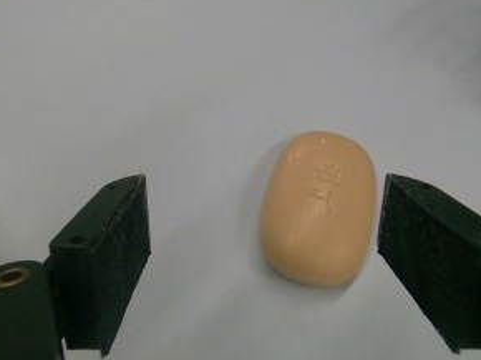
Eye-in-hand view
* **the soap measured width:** 56 millimetres
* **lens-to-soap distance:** 179 millimetres
